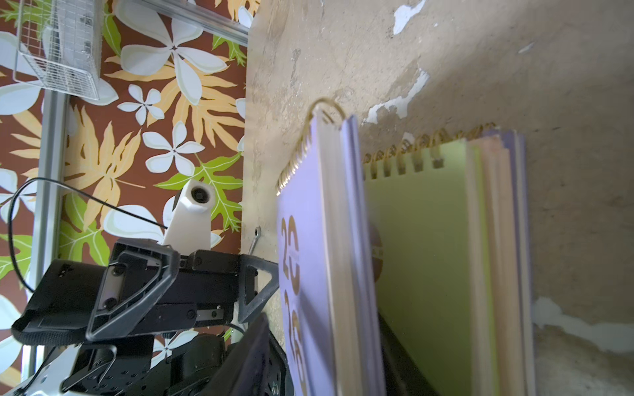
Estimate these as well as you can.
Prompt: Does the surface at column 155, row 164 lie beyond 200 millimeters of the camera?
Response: Yes.

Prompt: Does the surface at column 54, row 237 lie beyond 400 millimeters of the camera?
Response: Yes.

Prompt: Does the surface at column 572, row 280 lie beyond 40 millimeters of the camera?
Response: Yes.

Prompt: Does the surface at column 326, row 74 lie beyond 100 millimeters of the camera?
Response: Yes.

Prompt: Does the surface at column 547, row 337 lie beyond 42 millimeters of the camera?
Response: Yes.

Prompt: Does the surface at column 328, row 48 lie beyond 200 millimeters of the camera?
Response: Yes.

